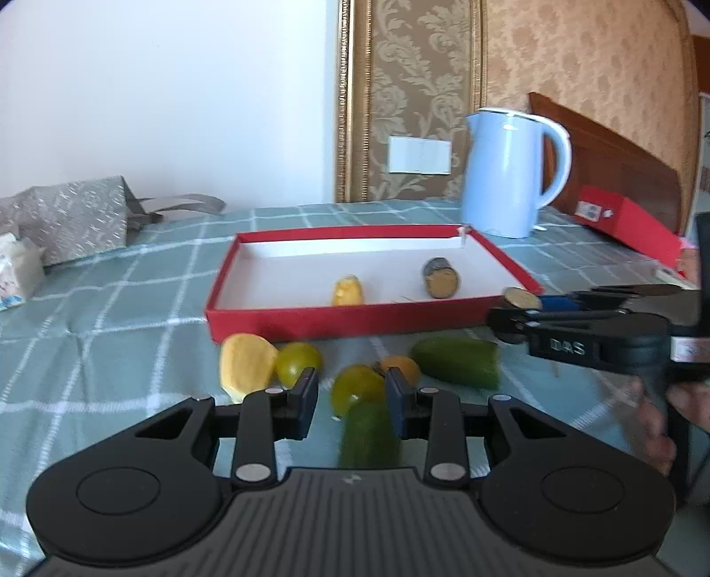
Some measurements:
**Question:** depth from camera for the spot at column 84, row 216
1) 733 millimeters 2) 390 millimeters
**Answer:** 2) 390 millimeters

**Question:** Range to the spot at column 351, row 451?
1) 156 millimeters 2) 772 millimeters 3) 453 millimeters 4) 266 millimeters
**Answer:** 1) 156 millimeters

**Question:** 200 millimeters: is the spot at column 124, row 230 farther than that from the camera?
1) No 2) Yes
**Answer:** 2) Yes

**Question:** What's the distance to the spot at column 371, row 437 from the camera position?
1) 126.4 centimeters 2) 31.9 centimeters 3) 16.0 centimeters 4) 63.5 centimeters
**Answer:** 3) 16.0 centimeters

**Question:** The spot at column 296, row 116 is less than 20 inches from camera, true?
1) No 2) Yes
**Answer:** 1) No

